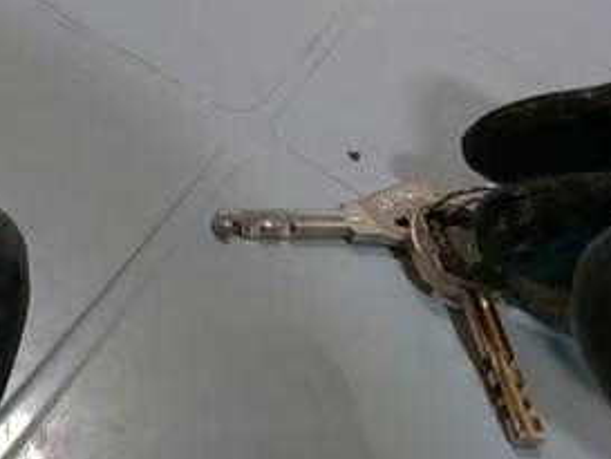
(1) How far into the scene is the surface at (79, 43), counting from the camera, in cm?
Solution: 20.9
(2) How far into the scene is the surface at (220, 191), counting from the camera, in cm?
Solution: 18.0
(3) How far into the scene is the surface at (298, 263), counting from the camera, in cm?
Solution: 17.0
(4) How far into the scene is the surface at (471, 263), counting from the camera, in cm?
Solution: 18.1
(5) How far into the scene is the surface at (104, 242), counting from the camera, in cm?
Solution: 15.7
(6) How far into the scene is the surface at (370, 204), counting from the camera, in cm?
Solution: 18.8
